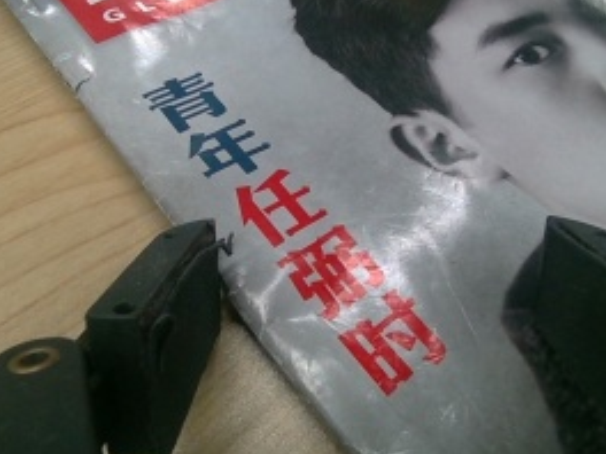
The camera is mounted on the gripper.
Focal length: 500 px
[request] From the camera, how far is the cover seen at [391, 179]? Spell it out.
[reply] four inches
[request] distance from camera to pixel [354, 423]? Spell it out.
[reply] three inches
[request] Estimate the camera's range to pixel [423, 37]. Spell it out.
[reply] six inches
[request] Is pixel [56, 124] further back in the scene than pixel [377, 406]? Write 1 for yes and 0 for no.
[reply] 1
[request] Can you tell if pixel [510, 8] is closer to the camera than pixel [157, 377]? Write 1 for yes and 0 for no.
[reply] 0
[request] Estimate how far from the lens pixel [457, 214] is. Spell it out.
[reply] four inches
[request] Find the distance between pixel [510, 8] and the cover seen at [391, 179]. Spell it out.
[reply] three inches
